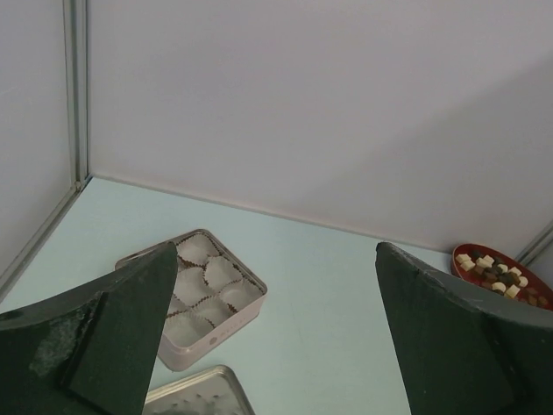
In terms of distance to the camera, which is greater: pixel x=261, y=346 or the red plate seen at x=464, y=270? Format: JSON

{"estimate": "red plate seen at x=464, y=270"}

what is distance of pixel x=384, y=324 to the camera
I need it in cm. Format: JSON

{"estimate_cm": 64.2}

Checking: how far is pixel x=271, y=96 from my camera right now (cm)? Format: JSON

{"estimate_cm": 66.1}

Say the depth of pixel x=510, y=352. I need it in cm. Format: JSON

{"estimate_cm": 6.2}

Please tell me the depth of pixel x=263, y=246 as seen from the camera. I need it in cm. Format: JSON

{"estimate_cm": 71.2}

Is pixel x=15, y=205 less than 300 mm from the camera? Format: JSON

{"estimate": false}

